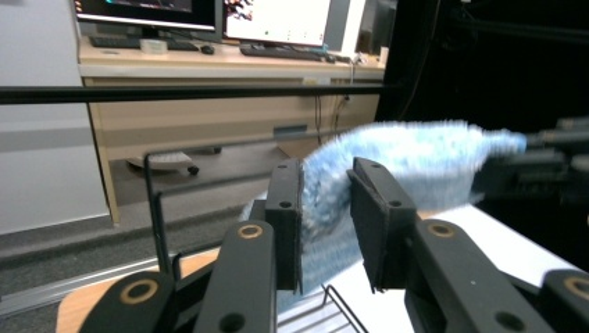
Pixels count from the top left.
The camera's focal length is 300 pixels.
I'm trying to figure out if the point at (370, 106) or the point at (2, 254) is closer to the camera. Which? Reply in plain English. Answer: Of the point at (370, 106) and the point at (2, 254), the lower depth value goes to the point at (2, 254).
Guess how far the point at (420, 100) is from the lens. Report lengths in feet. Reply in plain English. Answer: Seen from the camera, the point at (420, 100) lies at a depth of 4.9 ft.
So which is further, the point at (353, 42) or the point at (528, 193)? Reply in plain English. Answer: Depth comparison of the point at (353, 42) and the point at (528, 193): the farther is the point at (353, 42).
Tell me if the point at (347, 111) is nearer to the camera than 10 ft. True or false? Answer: True.
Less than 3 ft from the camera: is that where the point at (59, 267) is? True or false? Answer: False.
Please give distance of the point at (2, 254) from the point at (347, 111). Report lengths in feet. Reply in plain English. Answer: A straight line from the point at (2, 254) to the point at (347, 111) would be 5.5 ft long.
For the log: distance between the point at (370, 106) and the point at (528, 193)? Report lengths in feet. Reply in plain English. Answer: The Euclidean distance from the point at (370, 106) to the point at (528, 193) measures 5.7 ft.
